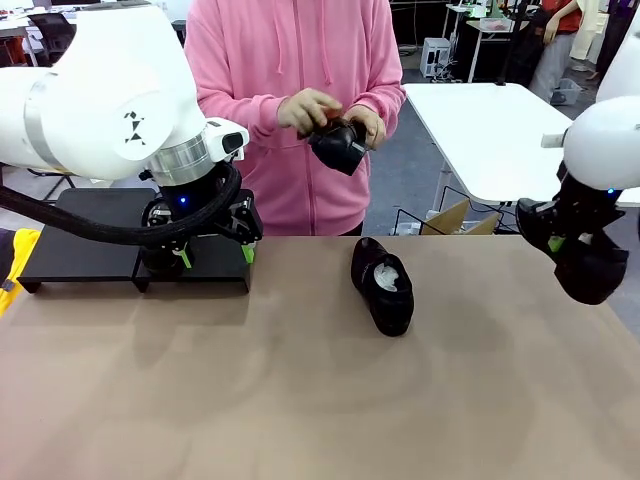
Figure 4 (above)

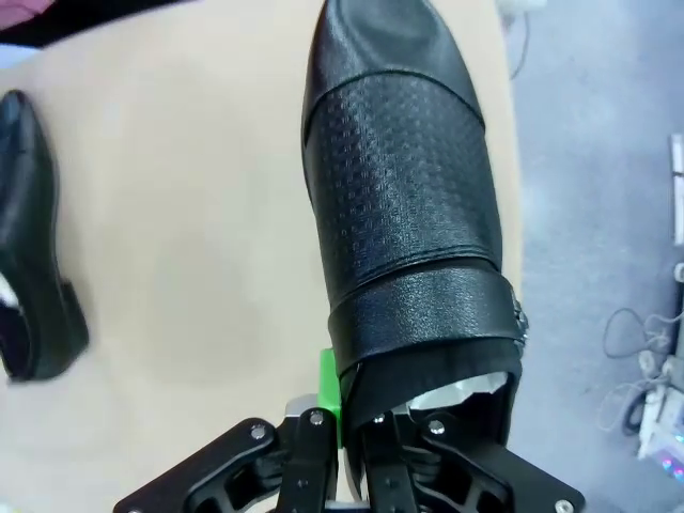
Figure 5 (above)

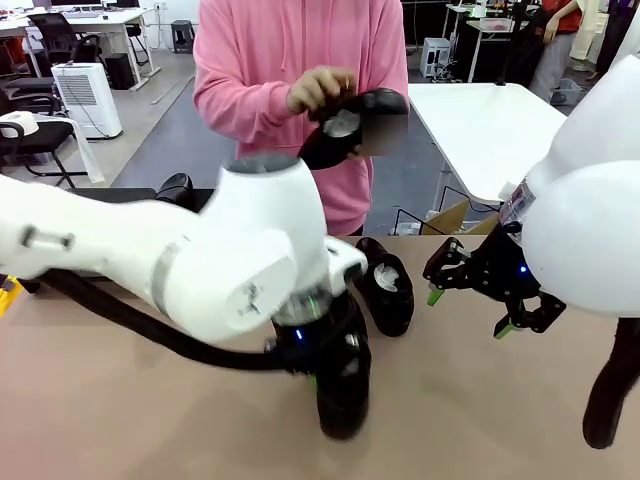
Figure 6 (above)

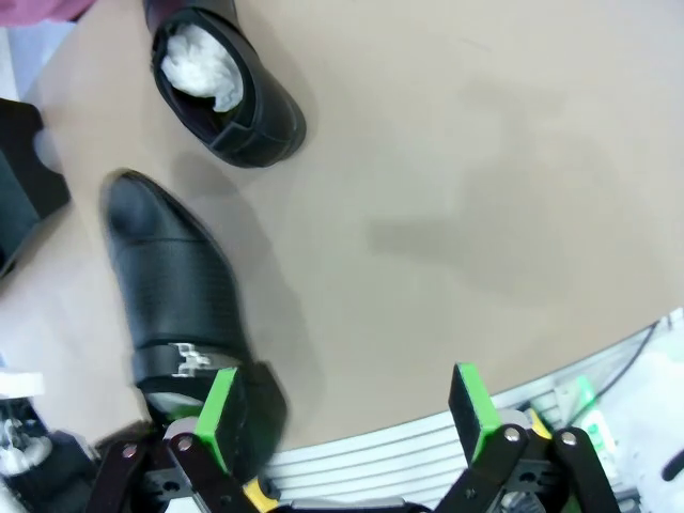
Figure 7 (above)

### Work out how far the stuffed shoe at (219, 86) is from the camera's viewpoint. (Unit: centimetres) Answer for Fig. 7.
Depth: 27.1cm.

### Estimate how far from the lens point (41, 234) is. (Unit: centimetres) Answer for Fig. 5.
25.5cm, roughly.

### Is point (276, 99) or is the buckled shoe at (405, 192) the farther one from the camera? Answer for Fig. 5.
Probably point (276, 99).

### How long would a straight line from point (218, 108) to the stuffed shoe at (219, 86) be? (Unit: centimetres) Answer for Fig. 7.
I'd say 2.1cm.

